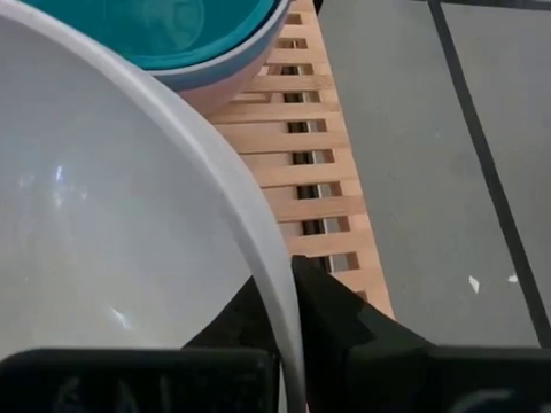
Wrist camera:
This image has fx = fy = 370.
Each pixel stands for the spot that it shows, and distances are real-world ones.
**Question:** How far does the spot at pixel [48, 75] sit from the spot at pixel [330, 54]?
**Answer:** About 1.728 meters, straight-line.

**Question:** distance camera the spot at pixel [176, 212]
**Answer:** It's roughly 0.124 meters from the lens.

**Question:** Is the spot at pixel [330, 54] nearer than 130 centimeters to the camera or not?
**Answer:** Nope.

